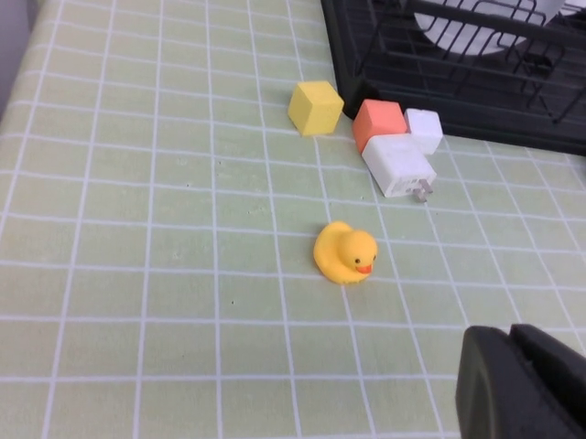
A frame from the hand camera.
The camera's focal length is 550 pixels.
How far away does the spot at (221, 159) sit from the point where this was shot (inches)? 18.9 in
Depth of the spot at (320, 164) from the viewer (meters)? 0.507 m
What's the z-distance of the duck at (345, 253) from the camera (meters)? 0.403 m
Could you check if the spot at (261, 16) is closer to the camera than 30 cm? no
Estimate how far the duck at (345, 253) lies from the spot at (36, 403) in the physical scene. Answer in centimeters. 21.9 cm
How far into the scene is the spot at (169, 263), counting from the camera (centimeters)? 39.9 cm
